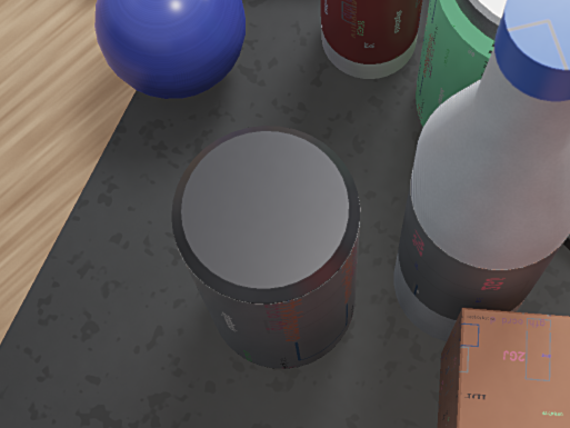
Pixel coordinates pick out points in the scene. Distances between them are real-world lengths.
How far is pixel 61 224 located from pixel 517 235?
24.5 centimetres

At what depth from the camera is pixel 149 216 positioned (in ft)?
1.568

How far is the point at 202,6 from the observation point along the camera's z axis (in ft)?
1.452

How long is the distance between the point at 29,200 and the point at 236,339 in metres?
0.139

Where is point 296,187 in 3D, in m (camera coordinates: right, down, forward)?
(0.004, -0.009, 0.348)

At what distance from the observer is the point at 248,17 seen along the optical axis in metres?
0.512

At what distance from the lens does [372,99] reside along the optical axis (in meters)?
0.493

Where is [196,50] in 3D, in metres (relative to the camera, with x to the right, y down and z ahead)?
(-0.039, -0.072, 0.445)

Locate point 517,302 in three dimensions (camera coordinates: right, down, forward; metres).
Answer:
(0.094, 0.036, 0.402)

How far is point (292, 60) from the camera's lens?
1.649 feet

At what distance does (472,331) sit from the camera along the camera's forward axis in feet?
1.202

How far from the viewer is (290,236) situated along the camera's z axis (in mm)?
342

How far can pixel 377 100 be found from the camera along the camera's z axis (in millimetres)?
493

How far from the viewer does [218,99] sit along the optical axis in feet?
1.631

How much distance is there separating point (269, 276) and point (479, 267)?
2.85 inches
